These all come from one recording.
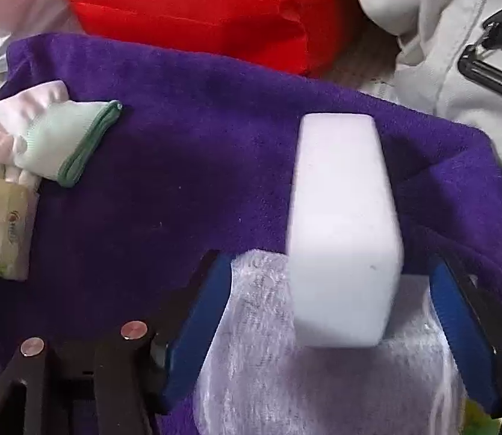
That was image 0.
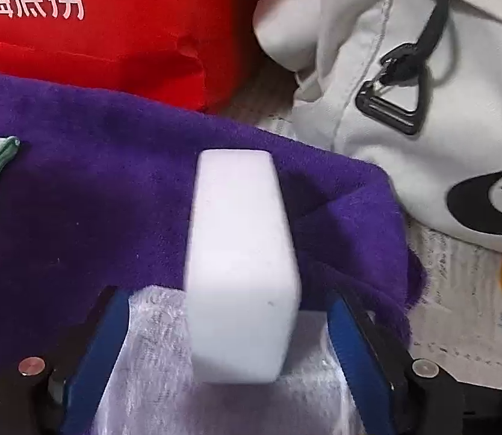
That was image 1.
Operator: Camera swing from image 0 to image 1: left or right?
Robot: Right
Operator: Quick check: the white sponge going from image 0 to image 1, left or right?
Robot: Left
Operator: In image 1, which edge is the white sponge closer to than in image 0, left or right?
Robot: Left
